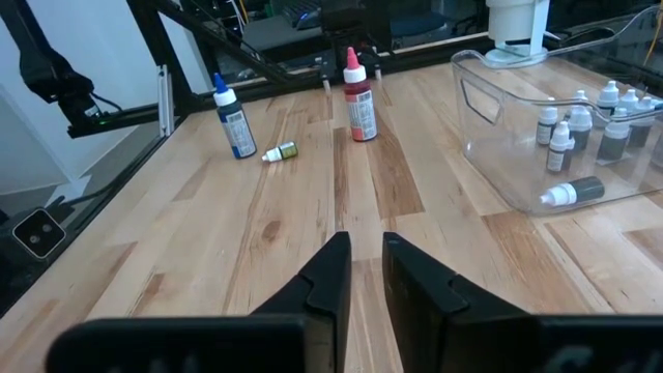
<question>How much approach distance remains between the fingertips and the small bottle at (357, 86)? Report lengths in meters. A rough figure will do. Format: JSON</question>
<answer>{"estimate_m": 0.35}</answer>
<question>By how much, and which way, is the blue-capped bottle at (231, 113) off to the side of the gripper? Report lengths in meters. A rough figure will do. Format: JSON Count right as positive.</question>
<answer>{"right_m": -0.15}</answer>
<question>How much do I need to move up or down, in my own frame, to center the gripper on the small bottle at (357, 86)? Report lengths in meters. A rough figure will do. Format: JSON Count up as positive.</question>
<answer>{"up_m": 0.03}</answer>
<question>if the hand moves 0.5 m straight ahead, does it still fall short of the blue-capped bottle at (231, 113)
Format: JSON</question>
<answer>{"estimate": false}</answer>
